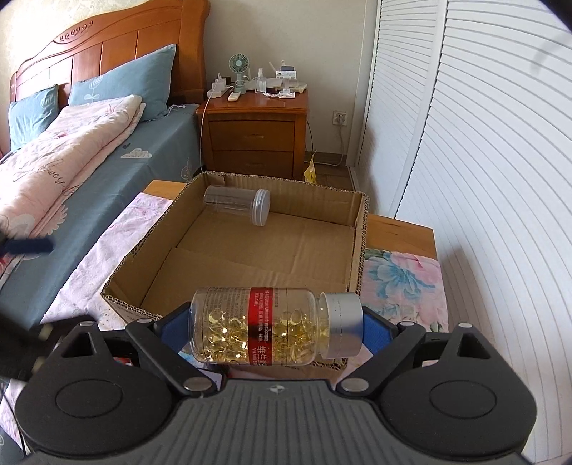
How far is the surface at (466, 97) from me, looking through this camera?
36.6 cm
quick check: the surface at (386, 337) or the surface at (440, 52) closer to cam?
The surface at (386, 337)
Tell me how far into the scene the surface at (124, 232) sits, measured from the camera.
40.7 cm
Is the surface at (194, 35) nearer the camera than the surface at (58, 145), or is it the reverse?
The surface at (58, 145)
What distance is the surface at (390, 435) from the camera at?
3.8 cm
